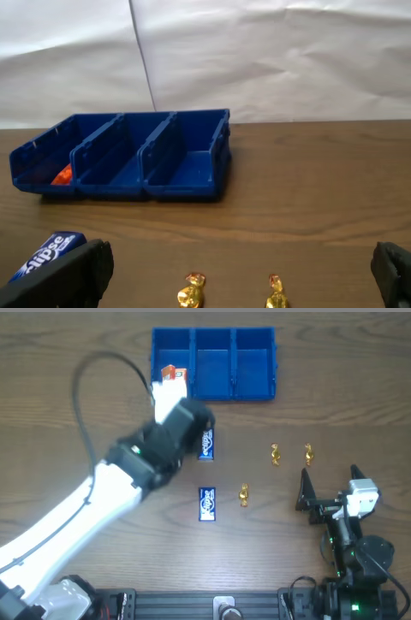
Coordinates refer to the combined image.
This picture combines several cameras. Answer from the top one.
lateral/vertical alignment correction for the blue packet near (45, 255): 21.7 cm left, 16.1 cm down.
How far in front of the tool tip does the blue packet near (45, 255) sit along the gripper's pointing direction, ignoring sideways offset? 13.5 cm.
